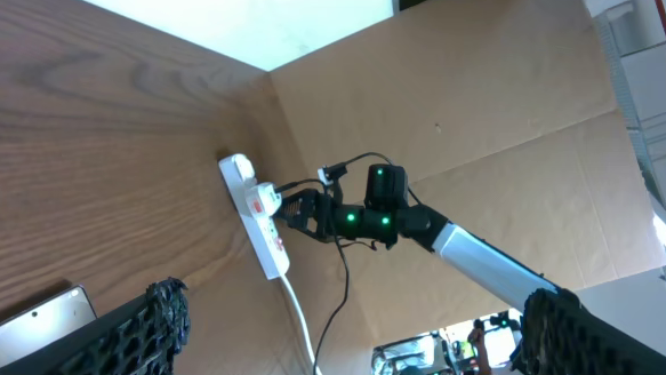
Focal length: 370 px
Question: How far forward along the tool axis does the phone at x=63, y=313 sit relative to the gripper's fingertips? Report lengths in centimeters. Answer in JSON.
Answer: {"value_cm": 12.5}

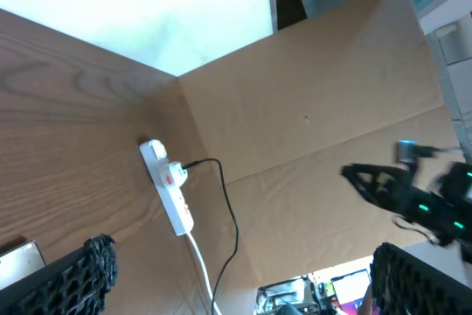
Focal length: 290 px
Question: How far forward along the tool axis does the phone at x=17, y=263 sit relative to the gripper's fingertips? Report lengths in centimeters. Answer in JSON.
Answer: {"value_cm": 12.2}

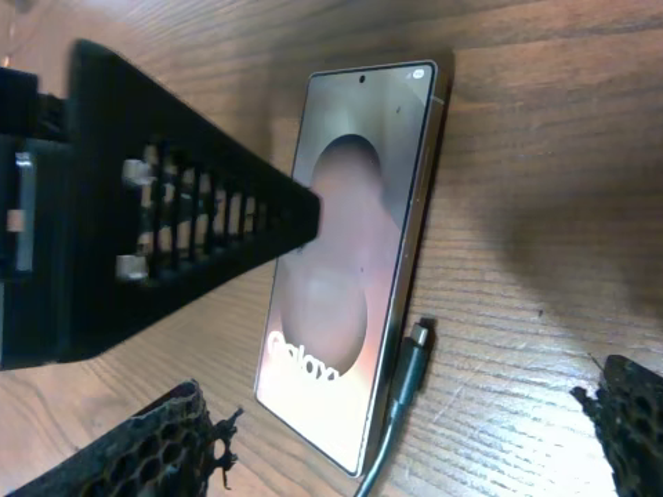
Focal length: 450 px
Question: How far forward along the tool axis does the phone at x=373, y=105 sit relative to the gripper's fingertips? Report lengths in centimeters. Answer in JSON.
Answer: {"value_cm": 12.0}

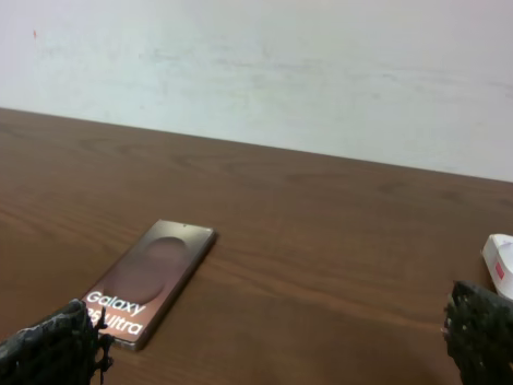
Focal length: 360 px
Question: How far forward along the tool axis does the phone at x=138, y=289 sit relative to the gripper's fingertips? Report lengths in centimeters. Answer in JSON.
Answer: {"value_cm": 18.8}

